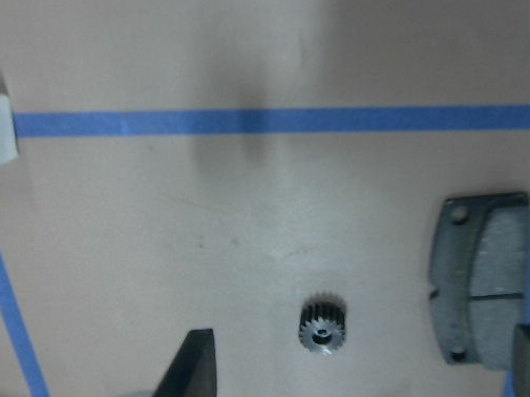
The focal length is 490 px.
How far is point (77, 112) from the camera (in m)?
0.189
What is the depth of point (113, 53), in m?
0.180
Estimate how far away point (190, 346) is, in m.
0.132
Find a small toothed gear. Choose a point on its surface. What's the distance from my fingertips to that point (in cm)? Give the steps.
Where the fingertips would meet: pixel (360, 337), depth ≈ 16.0 cm
Small toothed gear: pixel (323, 318), depth ≈ 21.7 cm
Ahead = object depth - fingertip depth = 21.7 - 16.0 = 5.7 cm
Right of the fingertips ≈ -1.2 cm
Down from the fingertips ≈ 1.2 cm
Straight-line distance = √(ahead² + right² + down²) = √(5.7² + (-1.2)² + 1.2²) = 5.9 cm
